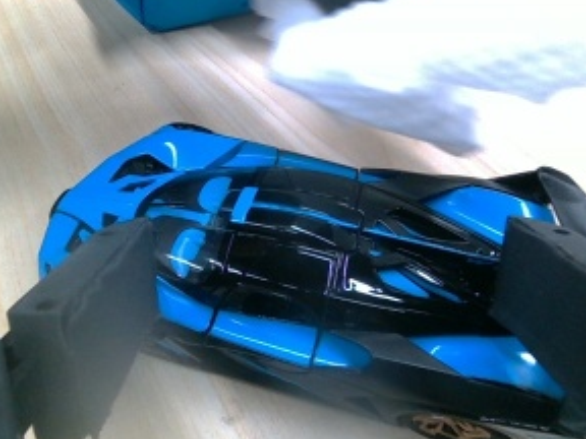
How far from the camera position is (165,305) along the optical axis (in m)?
0.105

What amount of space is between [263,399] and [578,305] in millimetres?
78

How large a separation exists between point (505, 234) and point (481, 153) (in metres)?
0.098

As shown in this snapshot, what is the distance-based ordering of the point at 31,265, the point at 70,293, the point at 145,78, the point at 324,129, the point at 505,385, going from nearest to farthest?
the point at 70,293 < the point at 505,385 < the point at 31,265 < the point at 324,129 < the point at 145,78

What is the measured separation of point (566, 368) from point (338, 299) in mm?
45

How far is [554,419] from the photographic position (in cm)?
8.3

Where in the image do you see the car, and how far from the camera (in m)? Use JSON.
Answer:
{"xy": [294, 267], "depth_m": 0.101}

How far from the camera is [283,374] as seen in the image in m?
0.104

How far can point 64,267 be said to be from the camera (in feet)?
0.233

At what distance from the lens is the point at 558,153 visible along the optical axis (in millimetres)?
169

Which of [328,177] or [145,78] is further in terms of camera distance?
[145,78]

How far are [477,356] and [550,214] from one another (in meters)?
0.037

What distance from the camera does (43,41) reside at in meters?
0.216

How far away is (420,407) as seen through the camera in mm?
94

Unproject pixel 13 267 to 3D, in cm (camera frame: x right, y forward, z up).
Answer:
(-8.9, 13.8, -1.5)

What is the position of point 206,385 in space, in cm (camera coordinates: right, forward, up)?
(-2.3, 11.6, -4.4)

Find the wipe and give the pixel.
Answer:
[436, 64]

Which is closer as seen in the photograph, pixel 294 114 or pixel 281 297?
pixel 281 297

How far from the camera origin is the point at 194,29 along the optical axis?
22.3 cm
